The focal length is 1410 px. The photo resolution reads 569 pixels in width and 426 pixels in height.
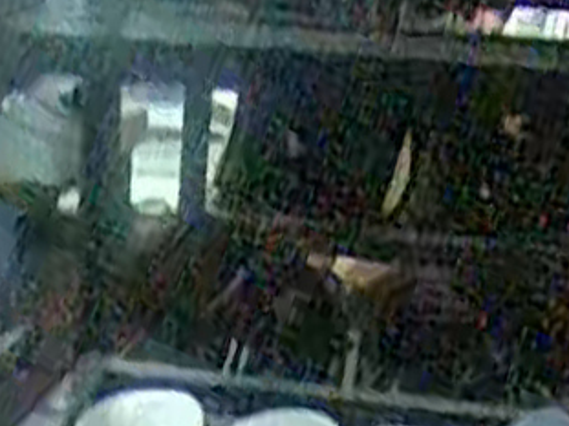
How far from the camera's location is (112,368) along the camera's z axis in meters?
0.986

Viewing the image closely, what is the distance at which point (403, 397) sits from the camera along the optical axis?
1.030m

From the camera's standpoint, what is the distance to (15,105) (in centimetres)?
109.2

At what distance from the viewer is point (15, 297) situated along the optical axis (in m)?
0.983

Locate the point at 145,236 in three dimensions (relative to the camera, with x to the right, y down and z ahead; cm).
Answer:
(-11.2, 1.9, 113.5)

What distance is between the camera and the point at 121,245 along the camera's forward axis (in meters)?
1.068

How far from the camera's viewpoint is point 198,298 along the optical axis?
1.103m

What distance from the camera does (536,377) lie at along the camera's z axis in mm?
1189

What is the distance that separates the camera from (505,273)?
3.494 feet

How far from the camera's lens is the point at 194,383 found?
99.6 cm

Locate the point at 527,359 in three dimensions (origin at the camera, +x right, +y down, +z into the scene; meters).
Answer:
(0.202, 0.122, 1.175)

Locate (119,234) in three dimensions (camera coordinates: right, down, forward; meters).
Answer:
(-0.129, 0.017, 1.109)
